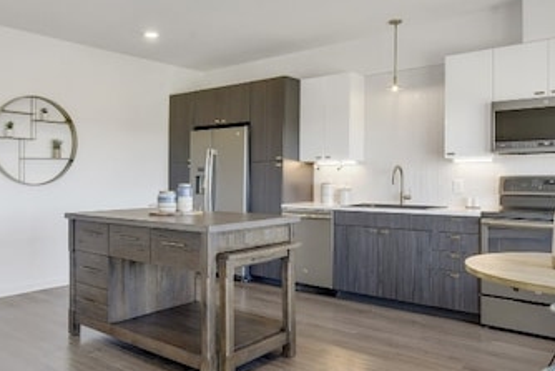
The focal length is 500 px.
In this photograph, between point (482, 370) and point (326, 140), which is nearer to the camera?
point (482, 370)

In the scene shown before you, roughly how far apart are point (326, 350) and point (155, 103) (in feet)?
13.1

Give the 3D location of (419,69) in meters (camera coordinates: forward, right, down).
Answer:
(5.13, 1.38, -1.17)

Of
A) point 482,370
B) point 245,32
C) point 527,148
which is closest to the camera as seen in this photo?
point 482,370

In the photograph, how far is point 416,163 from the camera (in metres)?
5.14

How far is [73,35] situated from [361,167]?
3366 millimetres

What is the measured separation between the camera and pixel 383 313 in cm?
450

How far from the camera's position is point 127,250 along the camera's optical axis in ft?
10.4

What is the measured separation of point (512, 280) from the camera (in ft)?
7.22

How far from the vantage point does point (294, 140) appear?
219 inches

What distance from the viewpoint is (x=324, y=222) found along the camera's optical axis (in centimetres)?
507

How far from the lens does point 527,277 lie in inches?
88.3

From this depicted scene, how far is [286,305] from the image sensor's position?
3355mm

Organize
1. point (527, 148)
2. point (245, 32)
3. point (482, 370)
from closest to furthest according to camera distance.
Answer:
point (482, 370) → point (527, 148) → point (245, 32)

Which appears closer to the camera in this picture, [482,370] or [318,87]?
[482,370]

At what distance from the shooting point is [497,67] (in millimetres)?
4342

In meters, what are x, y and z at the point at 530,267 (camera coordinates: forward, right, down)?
(2.49, 1.15, 0.37)

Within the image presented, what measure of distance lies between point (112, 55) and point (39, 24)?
1.17 m

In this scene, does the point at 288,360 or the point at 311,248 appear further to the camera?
the point at 311,248

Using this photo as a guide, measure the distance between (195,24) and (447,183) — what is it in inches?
112

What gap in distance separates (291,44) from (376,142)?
1.43 metres

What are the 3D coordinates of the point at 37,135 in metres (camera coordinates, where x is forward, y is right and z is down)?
(4.88, -2.51, -0.52)

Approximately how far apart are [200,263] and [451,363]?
177 cm
